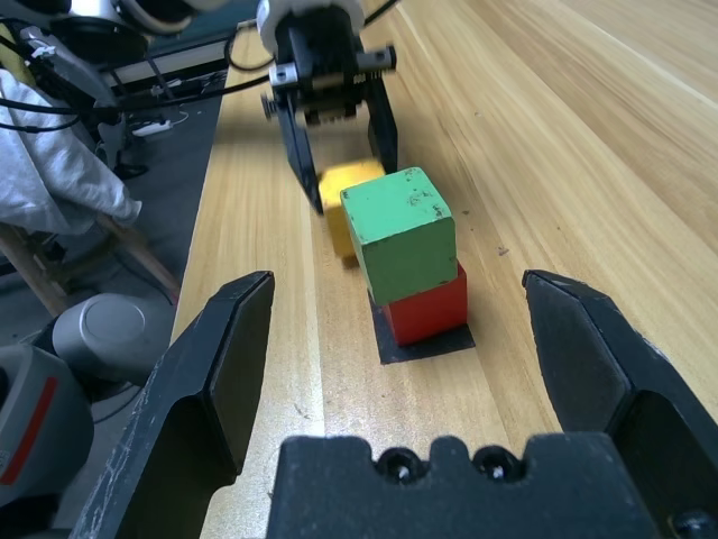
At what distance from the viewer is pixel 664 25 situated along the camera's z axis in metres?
0.427

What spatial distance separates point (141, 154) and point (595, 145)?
6.909 feet

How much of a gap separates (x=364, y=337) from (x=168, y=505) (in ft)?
0.569

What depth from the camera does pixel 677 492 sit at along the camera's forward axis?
7.0 cm

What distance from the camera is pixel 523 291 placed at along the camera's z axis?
0.794 ft

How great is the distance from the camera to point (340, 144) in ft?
1.256

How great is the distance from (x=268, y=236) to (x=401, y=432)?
0.170m

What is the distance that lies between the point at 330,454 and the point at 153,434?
0.030 meters

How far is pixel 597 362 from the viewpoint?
86 millimetres

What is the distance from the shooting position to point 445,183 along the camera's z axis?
0.319 metres

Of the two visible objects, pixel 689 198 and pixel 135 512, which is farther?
pixel 689 198

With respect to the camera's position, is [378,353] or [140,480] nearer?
[140,480]

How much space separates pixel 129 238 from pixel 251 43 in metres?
0.835

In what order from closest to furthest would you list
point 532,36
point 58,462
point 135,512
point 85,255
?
point 135,512 < point 58,462 < point 532,36 < point 85,255

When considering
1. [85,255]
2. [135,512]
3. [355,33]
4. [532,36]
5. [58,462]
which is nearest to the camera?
[135,512]

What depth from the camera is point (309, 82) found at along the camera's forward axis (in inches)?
11.14

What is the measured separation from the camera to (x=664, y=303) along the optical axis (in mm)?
221

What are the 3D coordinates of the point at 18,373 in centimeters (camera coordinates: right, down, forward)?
(-27.5, 8.6, 36.0)

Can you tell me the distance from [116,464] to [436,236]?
142mm

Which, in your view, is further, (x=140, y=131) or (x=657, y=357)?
(x=140, y=131)

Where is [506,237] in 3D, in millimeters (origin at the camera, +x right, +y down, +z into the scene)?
(94, -19, 272)

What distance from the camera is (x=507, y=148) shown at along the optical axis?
336 mm

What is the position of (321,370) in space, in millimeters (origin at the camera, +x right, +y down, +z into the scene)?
(-17, 53, 231)
